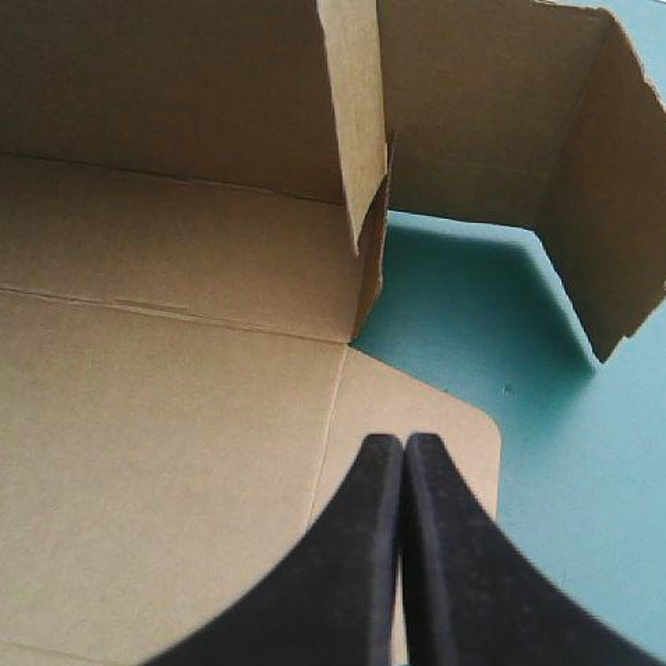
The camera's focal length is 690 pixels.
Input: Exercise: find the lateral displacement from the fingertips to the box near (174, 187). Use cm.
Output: 14.6 centimetres left
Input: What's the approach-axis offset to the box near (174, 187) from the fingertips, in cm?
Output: 34.5 centimetres
